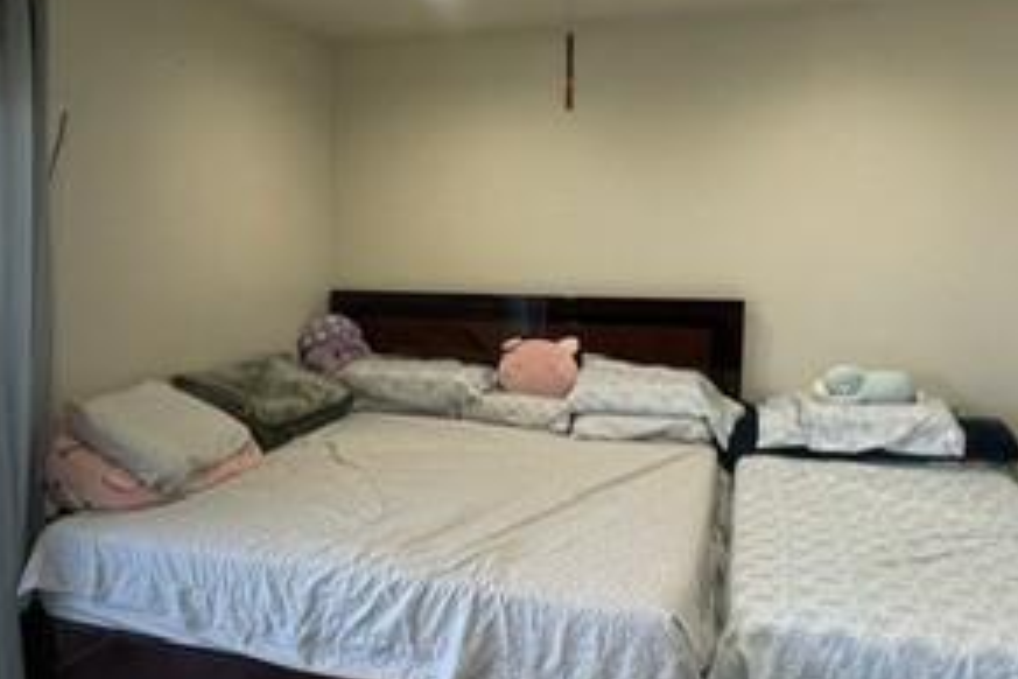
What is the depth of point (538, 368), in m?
3.998
